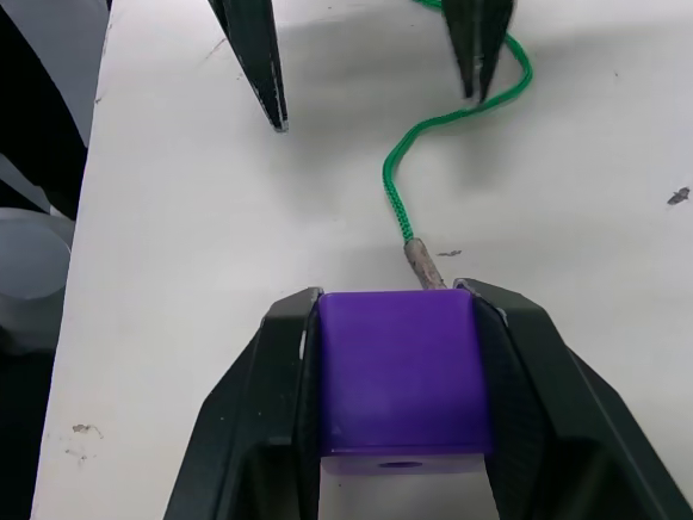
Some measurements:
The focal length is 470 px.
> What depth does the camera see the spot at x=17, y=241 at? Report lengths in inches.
Around 10.8 in.
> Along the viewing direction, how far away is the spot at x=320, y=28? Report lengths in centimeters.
Around 16.2 cm.
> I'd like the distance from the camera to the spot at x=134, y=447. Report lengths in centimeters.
Around 10.1 cm.
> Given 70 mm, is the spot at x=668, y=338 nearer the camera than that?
Nope.
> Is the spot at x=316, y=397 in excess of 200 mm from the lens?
Nope.
